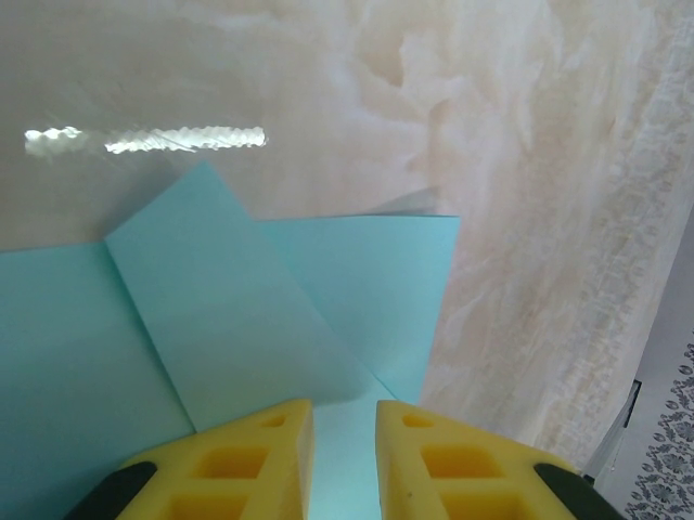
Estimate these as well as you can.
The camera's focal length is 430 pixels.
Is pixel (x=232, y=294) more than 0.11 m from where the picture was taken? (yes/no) no
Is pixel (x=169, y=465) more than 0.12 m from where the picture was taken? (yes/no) no
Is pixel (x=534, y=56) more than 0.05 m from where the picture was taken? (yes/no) yes
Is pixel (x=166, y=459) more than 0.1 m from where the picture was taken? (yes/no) no
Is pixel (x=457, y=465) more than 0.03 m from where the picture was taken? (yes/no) yes
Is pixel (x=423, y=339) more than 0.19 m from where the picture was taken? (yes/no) no
